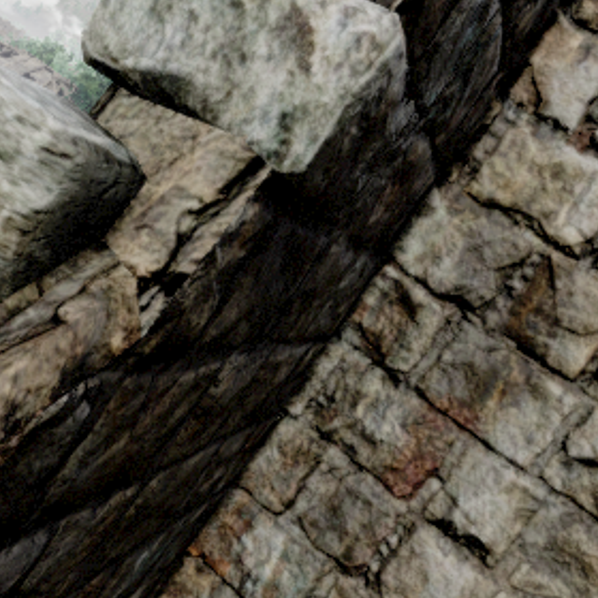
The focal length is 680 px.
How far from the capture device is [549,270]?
2.92 meters

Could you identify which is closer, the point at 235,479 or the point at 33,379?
the point at 33,379

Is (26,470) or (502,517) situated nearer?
(26,470)

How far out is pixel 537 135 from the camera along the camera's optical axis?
9.64ft

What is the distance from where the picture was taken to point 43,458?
3.86 ft

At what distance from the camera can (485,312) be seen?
9.77 feet

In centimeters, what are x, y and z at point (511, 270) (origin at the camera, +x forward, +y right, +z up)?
(296, 87, 13)

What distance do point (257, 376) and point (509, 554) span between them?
143cm

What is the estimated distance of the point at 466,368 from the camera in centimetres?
299

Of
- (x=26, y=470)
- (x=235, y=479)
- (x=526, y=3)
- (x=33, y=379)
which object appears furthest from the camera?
(x=235, y=479)

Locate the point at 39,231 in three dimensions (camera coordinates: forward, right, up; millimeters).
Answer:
(1094, -433, 113)

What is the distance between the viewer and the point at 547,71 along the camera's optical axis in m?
2.93

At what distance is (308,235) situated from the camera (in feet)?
5.77

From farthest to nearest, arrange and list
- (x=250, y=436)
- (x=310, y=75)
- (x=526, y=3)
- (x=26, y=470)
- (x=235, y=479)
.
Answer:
(x=235, y=479), (x=250, y=436), (x=526, y=3), (x=310, y=75), (x=26, y=470)

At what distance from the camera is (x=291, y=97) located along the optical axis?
1.24 m

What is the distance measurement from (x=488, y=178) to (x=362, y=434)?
1237 millimetres

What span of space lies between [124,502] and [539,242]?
6.53 feet

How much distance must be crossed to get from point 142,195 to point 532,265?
2076mm

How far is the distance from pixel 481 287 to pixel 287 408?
100 centimetres

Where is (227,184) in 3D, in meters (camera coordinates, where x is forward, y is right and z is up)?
(1.26, -0.14, 0.21)

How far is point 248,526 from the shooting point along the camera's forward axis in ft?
10.6

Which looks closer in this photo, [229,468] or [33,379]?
[33,379]

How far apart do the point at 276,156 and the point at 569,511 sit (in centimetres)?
227
